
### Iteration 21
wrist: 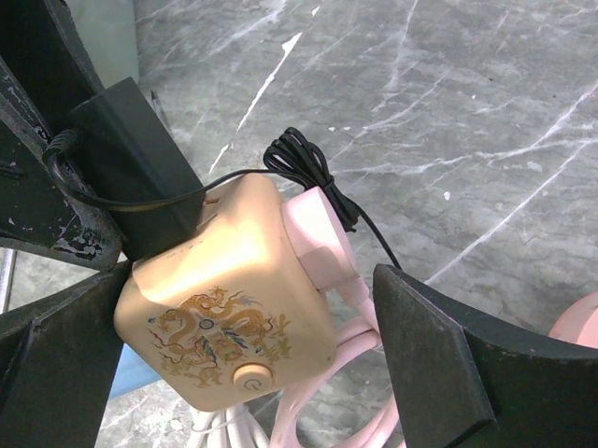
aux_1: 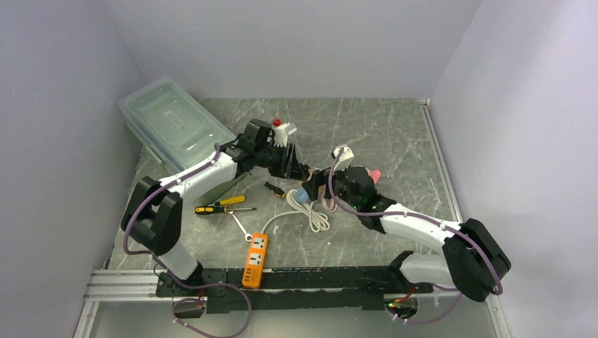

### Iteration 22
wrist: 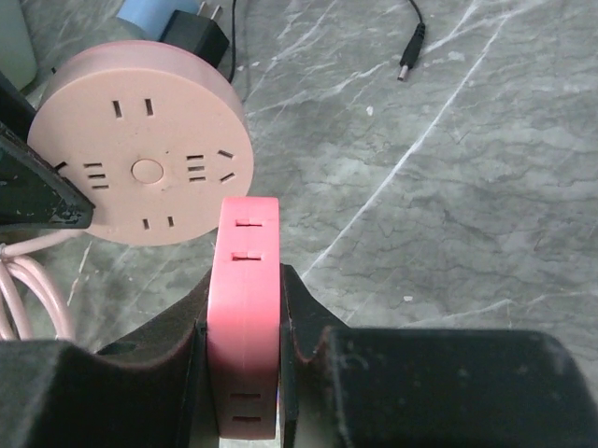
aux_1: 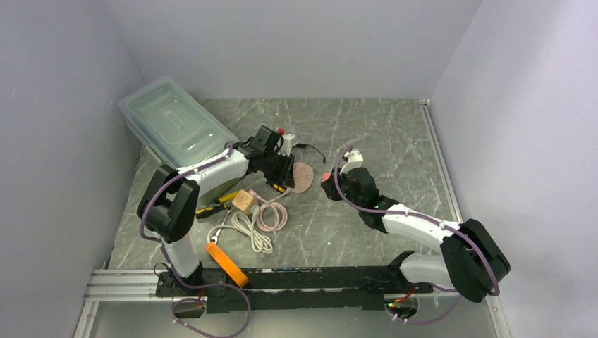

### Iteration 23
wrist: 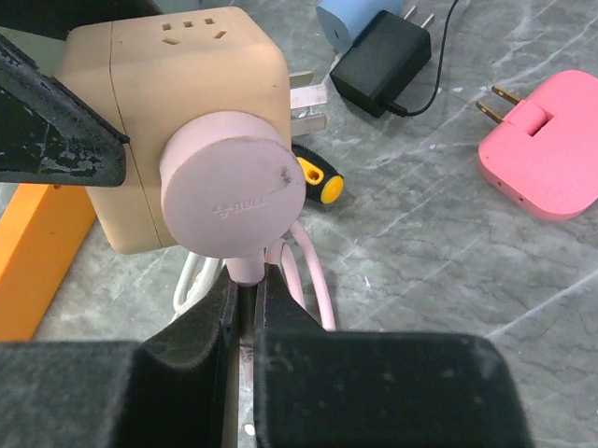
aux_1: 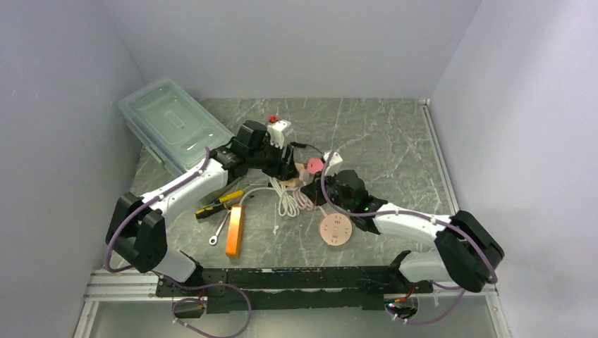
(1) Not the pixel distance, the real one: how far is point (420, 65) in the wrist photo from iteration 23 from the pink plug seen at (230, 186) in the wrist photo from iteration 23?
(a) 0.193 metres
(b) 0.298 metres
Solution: (a) 0.193 metres
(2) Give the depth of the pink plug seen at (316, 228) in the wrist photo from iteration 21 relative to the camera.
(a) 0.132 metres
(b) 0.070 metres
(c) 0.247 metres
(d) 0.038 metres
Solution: (a) 0.132 metres
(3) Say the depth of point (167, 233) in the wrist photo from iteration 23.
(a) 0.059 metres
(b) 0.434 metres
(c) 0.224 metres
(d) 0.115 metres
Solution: (d) 0.115 metres
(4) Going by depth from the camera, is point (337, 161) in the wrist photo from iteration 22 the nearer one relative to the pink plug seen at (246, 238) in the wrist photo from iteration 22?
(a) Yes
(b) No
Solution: (b) No
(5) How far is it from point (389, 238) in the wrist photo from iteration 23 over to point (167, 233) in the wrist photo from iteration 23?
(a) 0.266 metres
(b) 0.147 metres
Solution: (b) 0.147 metres
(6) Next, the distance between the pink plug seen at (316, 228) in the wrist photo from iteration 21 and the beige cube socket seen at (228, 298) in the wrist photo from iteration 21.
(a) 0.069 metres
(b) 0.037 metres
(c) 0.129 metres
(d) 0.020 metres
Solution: (b) 0.037 metres
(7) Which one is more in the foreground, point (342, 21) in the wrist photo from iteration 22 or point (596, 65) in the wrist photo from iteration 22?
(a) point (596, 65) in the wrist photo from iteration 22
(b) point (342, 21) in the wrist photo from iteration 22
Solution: (a) point (596, 65) in the wrist photo from iteration 22
